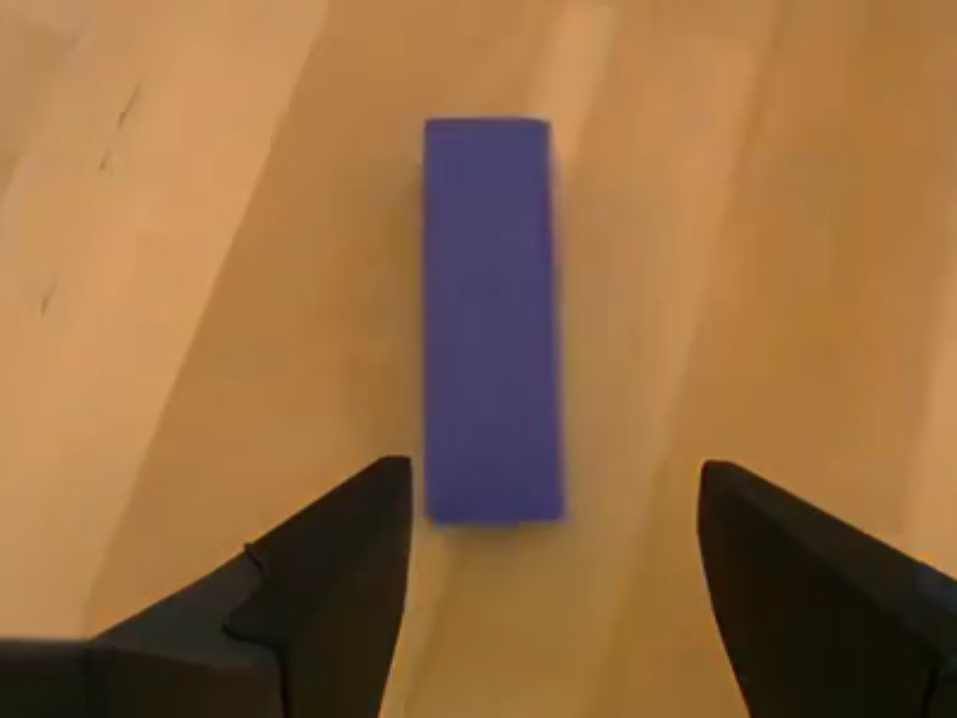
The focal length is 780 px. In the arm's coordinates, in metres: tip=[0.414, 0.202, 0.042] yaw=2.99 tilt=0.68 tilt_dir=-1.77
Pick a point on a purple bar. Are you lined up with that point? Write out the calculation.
Purple bar: pixel (491, 314)
Spot straight below the gripper: (544, 516)
Gap right in the image ≈ -0.008 m
Gap up in the image ≈ 0.034 m
Image right, in the arm's axes = (cos(yaw), sin(yaw)) = (cos(2.99), sin(2.99)) = (-0.989, 0.151)
Image up, in the arm's axes = (-sin(yaw), cos(yaw)) = (-0.151, -0.989)
Move = gap right · image right + gap up · image up = -0.008 · (-0.989, 0.151) + 0.034 · (-0.151, -0.989) = (0.003, -0.035) m
New position = tip + move = (0.414, 0.202) + (0.003, -0.035) = (0.417, 0.167) m
Distance to move = √(0.003² + (-0.035)²) = 0.035 m
Lined up (within 0.02 m)? 0.035 ≥ 0.02, so no
